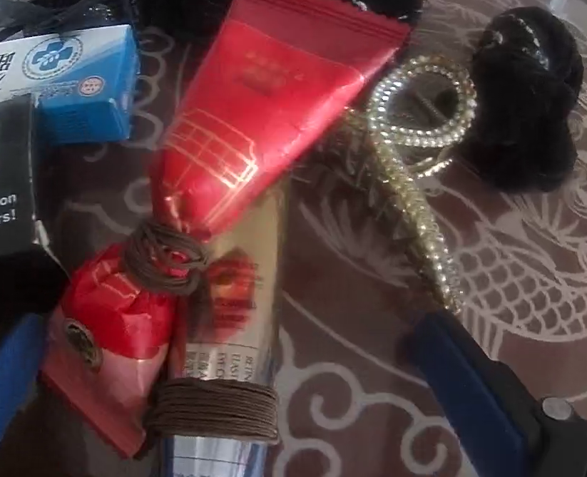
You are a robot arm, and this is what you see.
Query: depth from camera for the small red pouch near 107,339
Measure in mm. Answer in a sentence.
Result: The small red pouch near 107,339 has a depth from the camera of 86 mm.
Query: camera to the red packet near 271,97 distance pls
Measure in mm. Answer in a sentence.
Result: The estimated depth of the red packet near 271,97 from the camera is 91 mm.
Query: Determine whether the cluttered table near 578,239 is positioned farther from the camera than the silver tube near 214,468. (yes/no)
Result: Yes.
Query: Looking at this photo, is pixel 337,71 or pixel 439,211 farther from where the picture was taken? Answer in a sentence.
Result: In this photo, of pixel 337,71 and pixel 439,211, the more distant one is pixel 439,211.
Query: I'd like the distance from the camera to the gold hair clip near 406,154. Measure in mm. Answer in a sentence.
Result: From the look of it, the gold hair clip near 406,154 is 129 mm from the camera.
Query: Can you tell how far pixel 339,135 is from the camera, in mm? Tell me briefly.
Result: Pixel 339,135 appears at a camera distance of 135 mm.
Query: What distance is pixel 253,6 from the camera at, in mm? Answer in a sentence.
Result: From the viewpoint of this photo, pixel 253,6 is 96 mm away.
